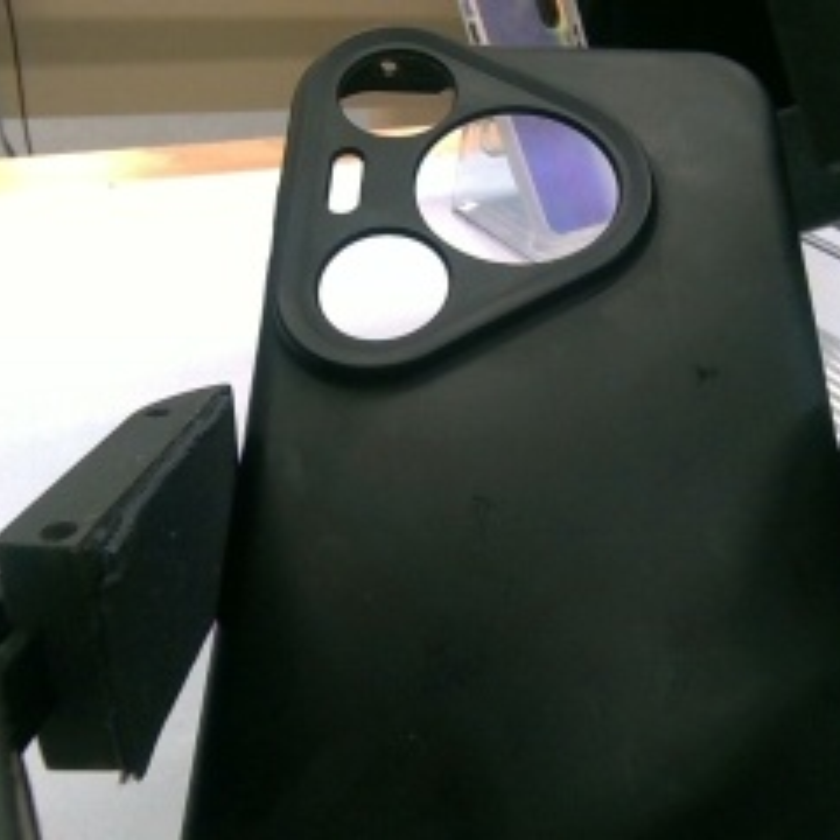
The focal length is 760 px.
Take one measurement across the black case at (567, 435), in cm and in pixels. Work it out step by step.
True size: about 6.7 cm
Edges: (249, 433), (830, 437)
Size in pixels = sqrt((830 - 249)^2 + (437 - 433)^2) = 581 px
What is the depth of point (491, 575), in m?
0.079
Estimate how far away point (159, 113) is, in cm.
130.9
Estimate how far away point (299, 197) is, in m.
0.098
